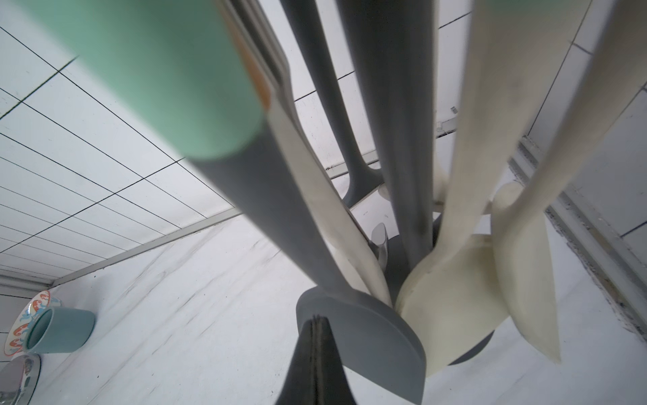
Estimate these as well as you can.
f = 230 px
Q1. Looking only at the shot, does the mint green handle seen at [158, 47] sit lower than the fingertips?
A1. No.

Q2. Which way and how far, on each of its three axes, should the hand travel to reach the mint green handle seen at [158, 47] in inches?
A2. 0.9 inches to the left, then 3.6 inches up, then 0.9 inches back.

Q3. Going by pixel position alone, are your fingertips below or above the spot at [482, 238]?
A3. Below.

